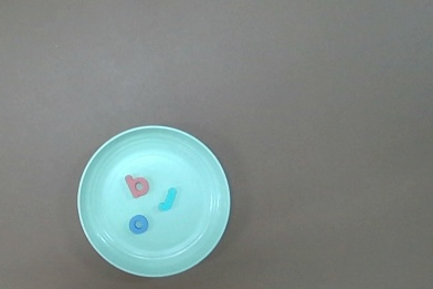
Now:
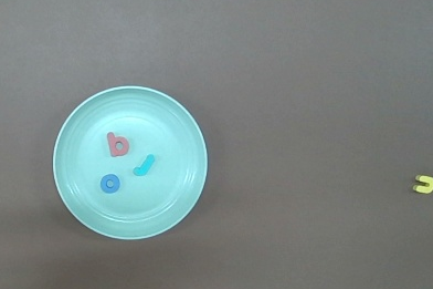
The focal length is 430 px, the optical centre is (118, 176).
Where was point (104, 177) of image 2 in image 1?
[131, 219]
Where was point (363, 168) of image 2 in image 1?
[393, 153]
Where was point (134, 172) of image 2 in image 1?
[159, 208]
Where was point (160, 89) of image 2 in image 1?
[166, 123]
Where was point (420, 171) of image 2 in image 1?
out of view
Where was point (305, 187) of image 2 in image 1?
[336, 186]
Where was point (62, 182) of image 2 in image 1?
[92, 232]
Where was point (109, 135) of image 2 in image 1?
[128, 178]
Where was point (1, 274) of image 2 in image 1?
out of view
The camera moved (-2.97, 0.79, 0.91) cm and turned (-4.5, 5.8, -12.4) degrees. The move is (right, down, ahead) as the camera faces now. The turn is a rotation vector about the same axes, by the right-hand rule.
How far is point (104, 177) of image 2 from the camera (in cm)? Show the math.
Same point in image 1: (131, 219)
Lens distortion: small
Corrected for the turn = (131, 219) rotated by (4.5, -5.8, 12.4) degrees = (82, 182)
Shift in x = 82 - 104 = -22 px
Pixels from centre = 82 - 118 = -36 px
Depth = (focal length · move right - pixels from centre · move ahead) / shift = (430 · (-2.97) - (-36) · 0.91) / (-22) = (-1277.1 - (-32.76)) / (-22) = -1244.34 / (-22) = 56.6 cm
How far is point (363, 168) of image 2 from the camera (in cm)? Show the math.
Same point in image 1: (393, 153)
Lens distortion: small
Corrected for the turn = (393, 153) rotated by (4.5, -5.8, 12.4) degrees = (338, 173)
Shift in x = 338 - 363 = -25 px
Pixels from centre = 338 - 118 = 220 px
Depth = (focal length · move right - pixels from centre · move ahead) / shift = (430 · (-2.97) - 220 · 0.91) / (-25) = (-1277.1 - 200.2) / (-25) = -1477.3 / (-25) = 59.1 cm
